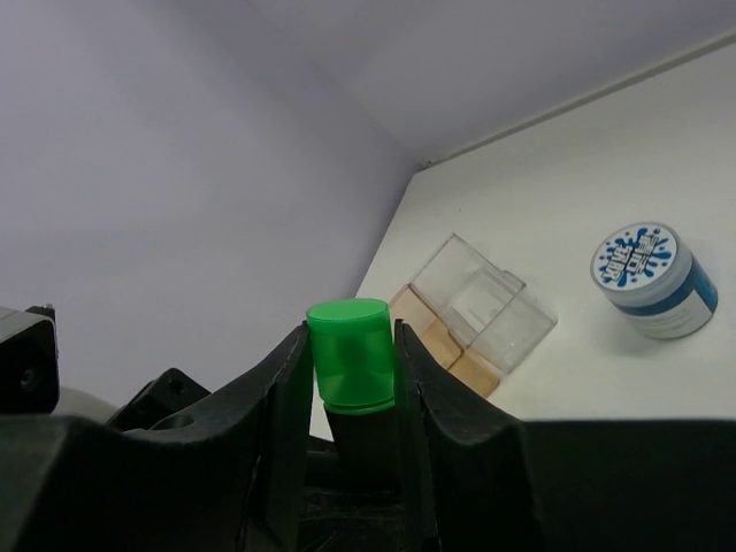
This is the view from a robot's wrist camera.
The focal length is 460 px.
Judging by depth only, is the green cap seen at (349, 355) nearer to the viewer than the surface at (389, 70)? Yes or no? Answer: Yes.
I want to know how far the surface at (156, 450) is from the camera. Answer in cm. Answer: Depth: 4.2 cm.
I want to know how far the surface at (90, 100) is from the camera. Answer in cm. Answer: Somewhere near 59.2 cm.
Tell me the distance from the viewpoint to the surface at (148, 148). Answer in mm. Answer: Somewhere near 630 mm.
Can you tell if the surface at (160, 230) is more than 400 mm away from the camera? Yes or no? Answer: Yes.
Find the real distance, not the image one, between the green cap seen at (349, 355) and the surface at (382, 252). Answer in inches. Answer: Close to 25.9 in.
